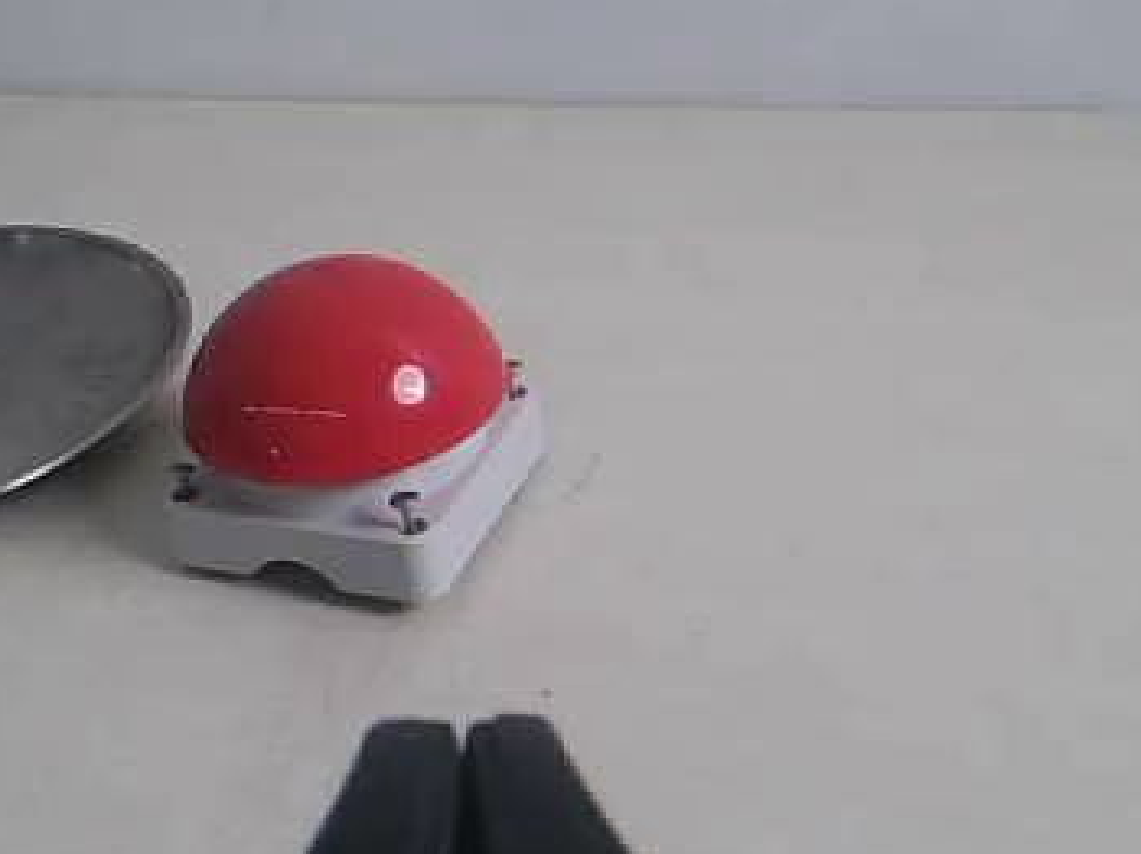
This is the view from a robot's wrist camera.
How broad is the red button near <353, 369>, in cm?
Approximately 8.7cm.
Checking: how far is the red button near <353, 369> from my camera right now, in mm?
About 425mm from the camera.
